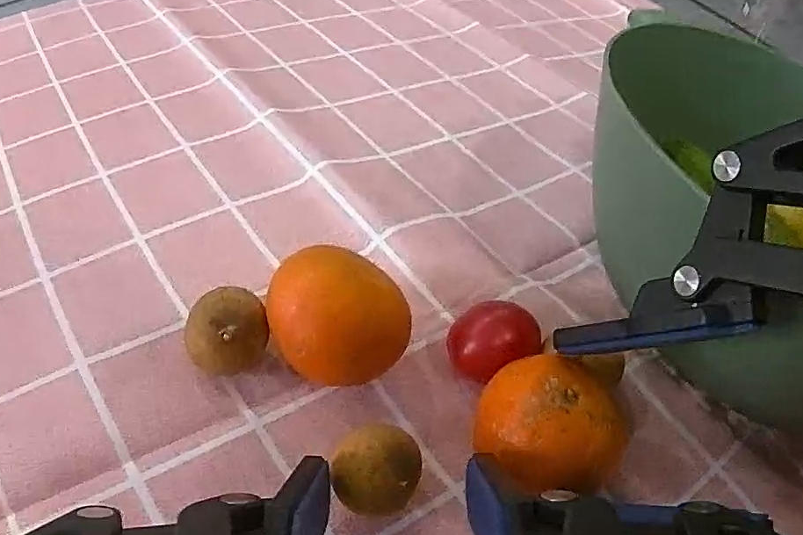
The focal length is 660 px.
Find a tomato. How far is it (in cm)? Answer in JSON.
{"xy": [492, 339], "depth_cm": 19.3}
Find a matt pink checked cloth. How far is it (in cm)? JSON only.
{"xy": [132, 185], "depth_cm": 24.4}
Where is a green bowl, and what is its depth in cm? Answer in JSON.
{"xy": [650, 150], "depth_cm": 17.0}
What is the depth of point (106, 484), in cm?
16.2
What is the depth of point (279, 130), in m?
0.275
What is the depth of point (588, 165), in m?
0.300
